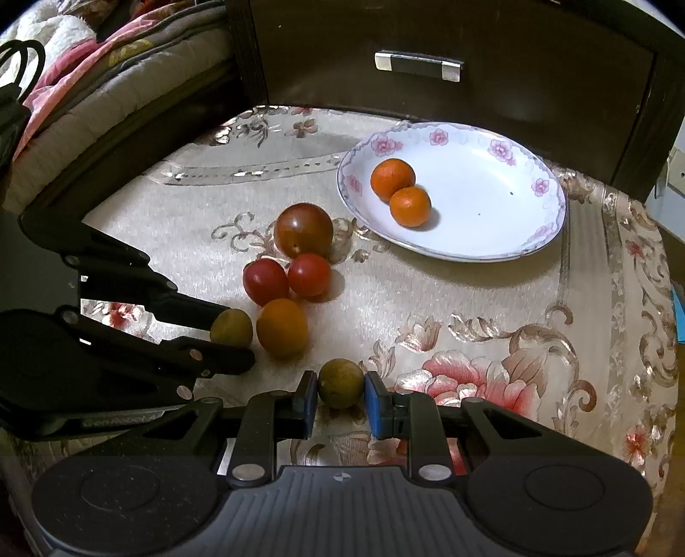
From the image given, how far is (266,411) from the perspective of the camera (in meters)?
0.082

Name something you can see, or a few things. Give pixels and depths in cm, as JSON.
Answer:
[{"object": "metal handle", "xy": [418, 65], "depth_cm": 23.5}]

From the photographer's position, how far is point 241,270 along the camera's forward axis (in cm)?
22.6

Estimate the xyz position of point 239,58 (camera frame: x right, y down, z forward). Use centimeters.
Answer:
(-14.7, -34.0, 32.8)

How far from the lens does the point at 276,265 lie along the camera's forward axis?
0.199 m

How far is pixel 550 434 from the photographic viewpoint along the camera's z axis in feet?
0.203

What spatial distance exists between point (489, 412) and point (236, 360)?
126 mm

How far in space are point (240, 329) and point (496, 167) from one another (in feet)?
0.817

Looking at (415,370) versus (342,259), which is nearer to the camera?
(415,370)

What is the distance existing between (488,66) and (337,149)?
17.8 centimetres

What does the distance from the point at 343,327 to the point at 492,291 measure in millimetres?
100

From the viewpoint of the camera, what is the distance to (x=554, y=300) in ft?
0.593

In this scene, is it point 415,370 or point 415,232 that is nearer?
point 415,370

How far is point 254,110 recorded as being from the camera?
1.231ft

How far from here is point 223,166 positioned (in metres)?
0.309

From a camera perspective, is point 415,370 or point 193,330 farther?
point 193,330

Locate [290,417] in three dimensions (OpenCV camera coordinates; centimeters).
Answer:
(-1.7, 3.6, 9.3)

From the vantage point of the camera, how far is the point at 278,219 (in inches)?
8.26
